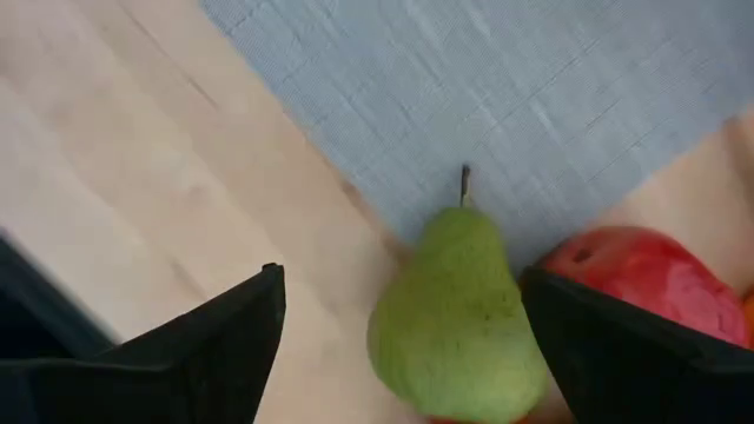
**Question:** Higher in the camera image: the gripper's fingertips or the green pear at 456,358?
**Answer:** the gripper's fingertips

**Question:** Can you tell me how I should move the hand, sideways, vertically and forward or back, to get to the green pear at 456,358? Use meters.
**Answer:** right by 0.020 meters, then down by 0.043 meters, then forward by 0.017 meters

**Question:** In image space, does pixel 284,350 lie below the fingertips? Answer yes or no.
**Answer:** yes

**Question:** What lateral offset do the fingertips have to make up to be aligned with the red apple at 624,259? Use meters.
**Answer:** right by 0.095 meters

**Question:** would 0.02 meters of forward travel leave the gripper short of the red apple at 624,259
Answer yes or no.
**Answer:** yes

